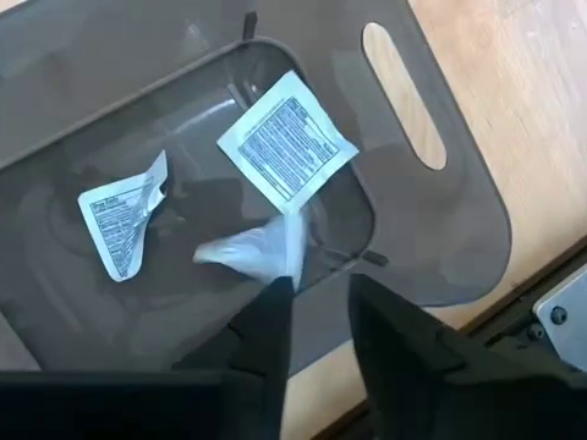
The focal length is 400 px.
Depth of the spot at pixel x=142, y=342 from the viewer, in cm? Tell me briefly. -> The estimated depth of the spot at pixel x=142, y=342 from the camera is 18.8cm.
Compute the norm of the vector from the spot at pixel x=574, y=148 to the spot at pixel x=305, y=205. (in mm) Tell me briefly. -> Going straight from the spot at pixel x=574, y=148 to the spot at pixel x=305, y=205 covers 166mm.
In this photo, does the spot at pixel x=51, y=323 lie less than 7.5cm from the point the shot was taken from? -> No
